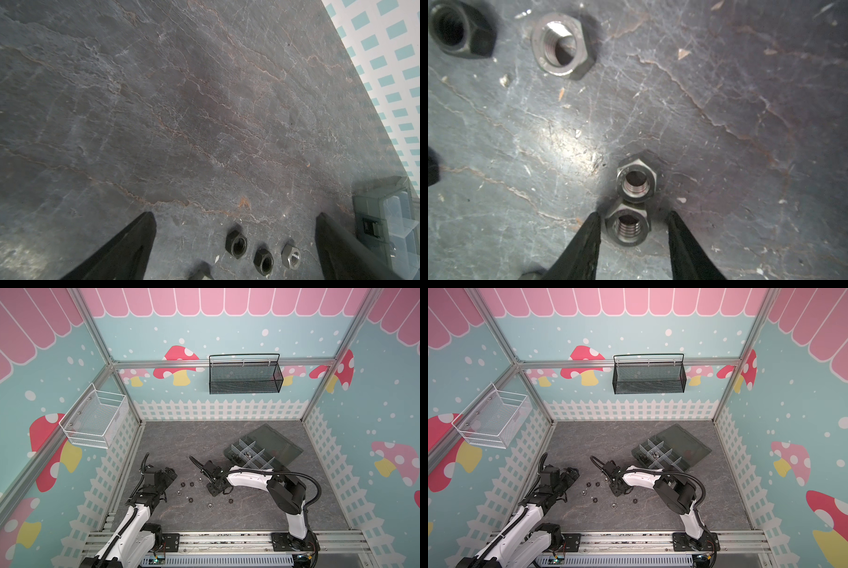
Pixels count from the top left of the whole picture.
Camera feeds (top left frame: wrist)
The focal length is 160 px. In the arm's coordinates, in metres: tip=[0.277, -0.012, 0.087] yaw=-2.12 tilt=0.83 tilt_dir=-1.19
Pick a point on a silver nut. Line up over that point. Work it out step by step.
Silver nut: pixel (291, 256)
Spot straight below the gripper: (186, 197)
Gap right in the image ≈ 0.136 m
Gap up in the image ≈ -0.081 m
Image right, in the arm's axes = (cos(yaw), sin(yaw)) = (cos(-2.12), sin(-2.12)) = (-0.522, -0.853)
Image up, in the arm's axes = (-sin(yaw), cos(yaw)) = (0.853, -0.522)
Move = gap right × image right + gap up × image up = 0.136 × (-0.522, -0.853) + (-0.081) × (0.853, -0.522) = (-0.140, -0.074) m
New position = tip + move = (0.277, -0.012) + (-0.140, -0.074) = (0.137, -0.086) m
Distance to move = √((-0.140)² + (-0.074)²) = 0.158 m
Lined up before the move (within 0.02 m)? 0.158 ≥ 0.02, so no
